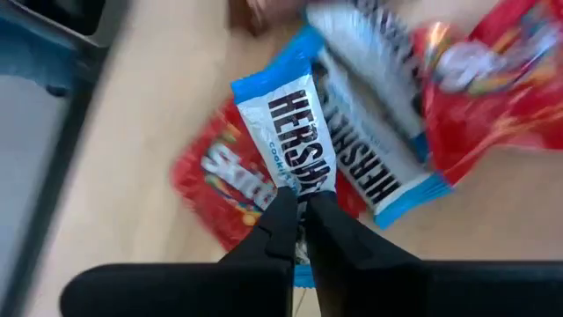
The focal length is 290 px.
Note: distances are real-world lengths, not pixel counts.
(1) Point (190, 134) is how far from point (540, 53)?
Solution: 151 millimetres
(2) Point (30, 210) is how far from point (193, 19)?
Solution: 150 millimetres
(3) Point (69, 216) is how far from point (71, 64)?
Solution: 87 millimetres
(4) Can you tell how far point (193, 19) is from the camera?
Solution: 153 millimetres
